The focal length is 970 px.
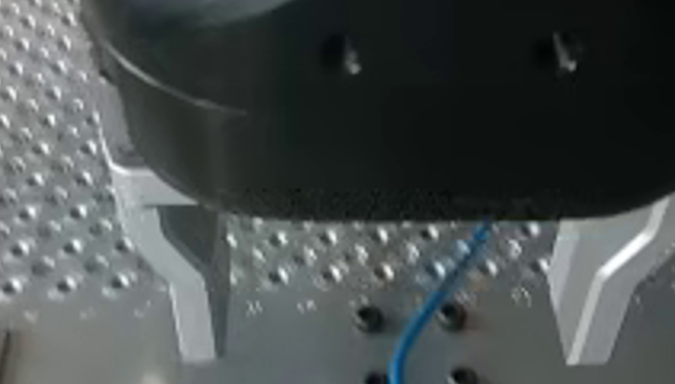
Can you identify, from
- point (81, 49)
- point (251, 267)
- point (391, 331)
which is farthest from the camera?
point (81, 49)

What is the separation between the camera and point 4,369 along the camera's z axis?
13.11 inches

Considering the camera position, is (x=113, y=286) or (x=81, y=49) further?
(x=81, y=49)

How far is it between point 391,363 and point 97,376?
0.336ft

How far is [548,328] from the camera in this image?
1.145ft

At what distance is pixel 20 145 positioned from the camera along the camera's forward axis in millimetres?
423

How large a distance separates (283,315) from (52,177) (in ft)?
0.408

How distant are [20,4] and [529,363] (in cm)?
32.3

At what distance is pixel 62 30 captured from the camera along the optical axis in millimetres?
489

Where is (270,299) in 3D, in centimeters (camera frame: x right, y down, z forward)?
(-2.5, 4.0, 35.8)

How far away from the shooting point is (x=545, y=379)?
33.2 cm

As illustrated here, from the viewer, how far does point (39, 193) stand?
0.400 metres

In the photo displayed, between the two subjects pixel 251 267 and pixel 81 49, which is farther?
pixel 81 49

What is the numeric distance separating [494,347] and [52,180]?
19.5cm

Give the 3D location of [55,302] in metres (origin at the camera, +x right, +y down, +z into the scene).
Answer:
(-0.104, 0.041, 0.356)

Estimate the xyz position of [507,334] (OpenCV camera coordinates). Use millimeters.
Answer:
(61, 51, 347)

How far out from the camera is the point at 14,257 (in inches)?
14.67

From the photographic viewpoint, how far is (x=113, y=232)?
38.4cm

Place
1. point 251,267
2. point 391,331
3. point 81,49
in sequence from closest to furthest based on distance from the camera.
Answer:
1. point 391,331
2. point 251,267
3. point 81,49

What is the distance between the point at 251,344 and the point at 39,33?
0.741ft

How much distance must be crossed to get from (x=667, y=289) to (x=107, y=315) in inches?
8.18

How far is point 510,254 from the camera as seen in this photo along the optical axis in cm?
37.6
